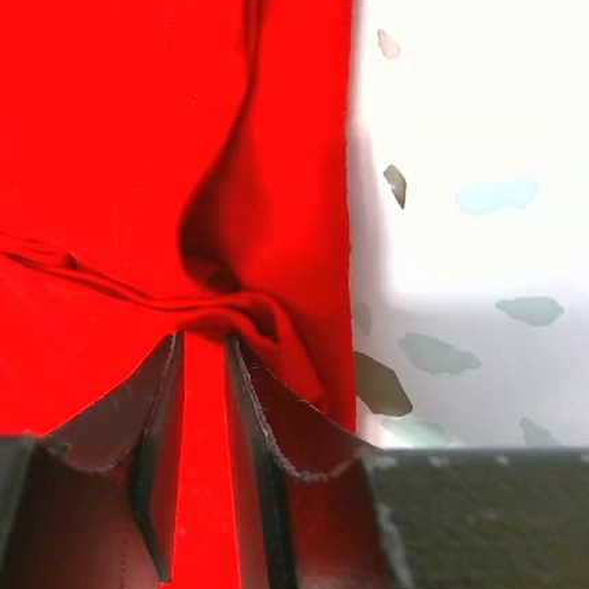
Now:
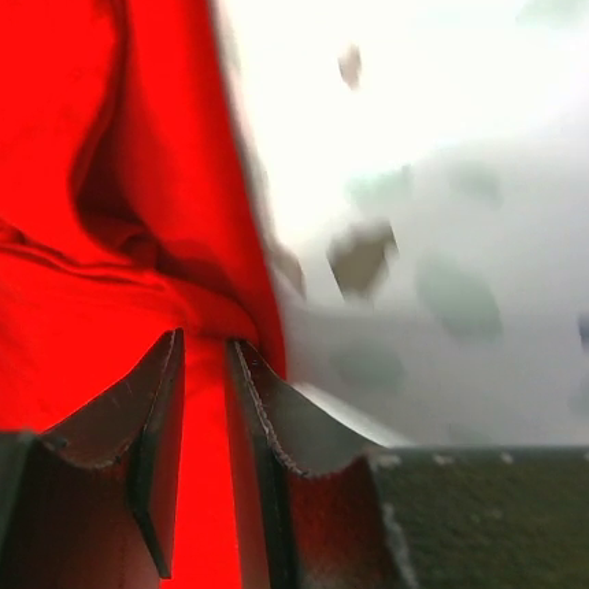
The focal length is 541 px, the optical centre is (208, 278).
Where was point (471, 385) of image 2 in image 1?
out of view
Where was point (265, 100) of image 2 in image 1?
hidden
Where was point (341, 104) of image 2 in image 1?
hidden
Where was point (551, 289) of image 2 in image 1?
out of view
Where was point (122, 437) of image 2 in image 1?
on the gripper
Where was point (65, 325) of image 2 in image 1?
hidden
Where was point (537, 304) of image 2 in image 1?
out of view
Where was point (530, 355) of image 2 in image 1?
out of view
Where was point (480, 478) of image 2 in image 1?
on the gripper
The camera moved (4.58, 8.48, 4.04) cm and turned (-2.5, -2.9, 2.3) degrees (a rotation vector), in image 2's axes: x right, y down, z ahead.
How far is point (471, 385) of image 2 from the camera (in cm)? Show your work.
In image 1: out of view, so can't triangulate
Depth by eye ~ 10.8 cm
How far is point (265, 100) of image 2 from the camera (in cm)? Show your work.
In image 1: hidden, so can't triangulate
Depth by eye ~ 10.8 cm
